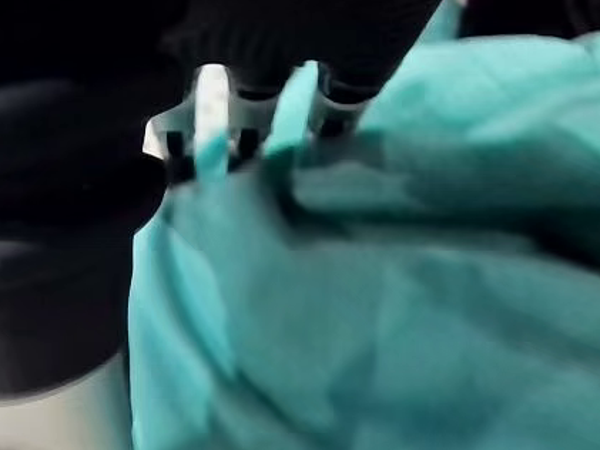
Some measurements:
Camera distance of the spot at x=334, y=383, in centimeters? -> 9.9
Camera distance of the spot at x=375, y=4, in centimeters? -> 6.5
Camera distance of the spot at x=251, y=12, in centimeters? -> 6.2
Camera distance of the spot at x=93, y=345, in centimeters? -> 6.3
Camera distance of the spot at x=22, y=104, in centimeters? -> 4.1
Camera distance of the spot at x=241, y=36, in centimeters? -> 6.7
